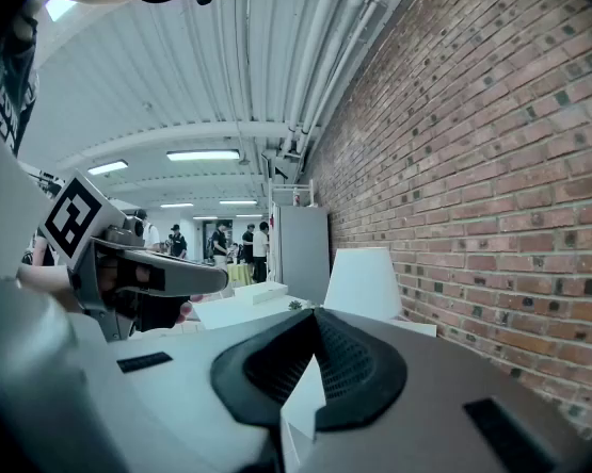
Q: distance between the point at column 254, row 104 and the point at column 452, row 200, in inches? 100.7 inches.
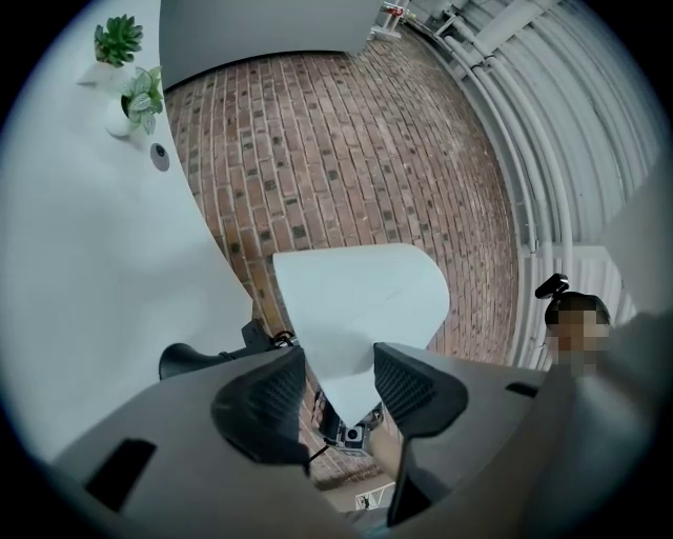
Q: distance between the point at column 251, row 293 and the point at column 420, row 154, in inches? 39.0 inches.
